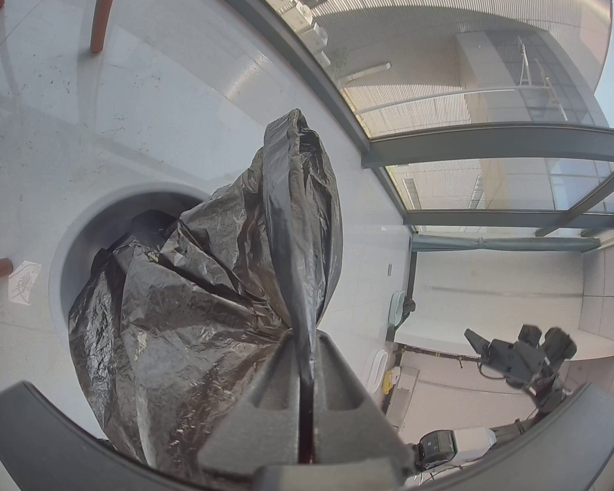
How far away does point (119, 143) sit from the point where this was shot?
Somewhere near 28 cm.
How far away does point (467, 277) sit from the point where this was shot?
Somewhere near 236 cm.
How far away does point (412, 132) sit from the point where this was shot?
Somewhere near 99 cm.
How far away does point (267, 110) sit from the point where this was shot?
Somewhere near 60 cm.
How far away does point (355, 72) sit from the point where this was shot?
Somewhere near 70 cm.
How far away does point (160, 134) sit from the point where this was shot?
Somewhere near 34 cm.
